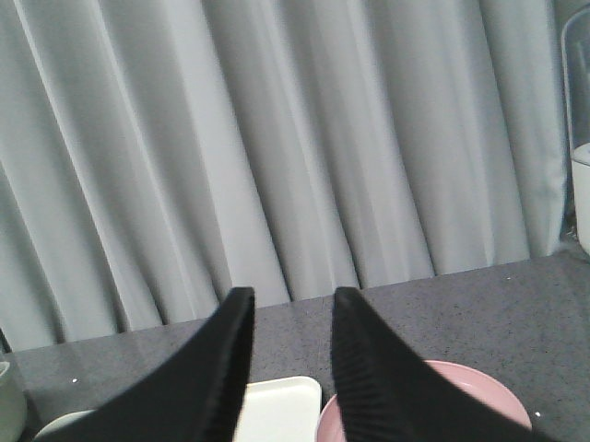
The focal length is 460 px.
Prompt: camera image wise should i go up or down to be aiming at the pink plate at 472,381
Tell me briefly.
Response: Down, in the camera frame.

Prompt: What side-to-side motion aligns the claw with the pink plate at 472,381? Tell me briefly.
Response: Just about 18.9 centimeters to the right.

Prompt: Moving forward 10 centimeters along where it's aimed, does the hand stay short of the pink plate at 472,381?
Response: Yes

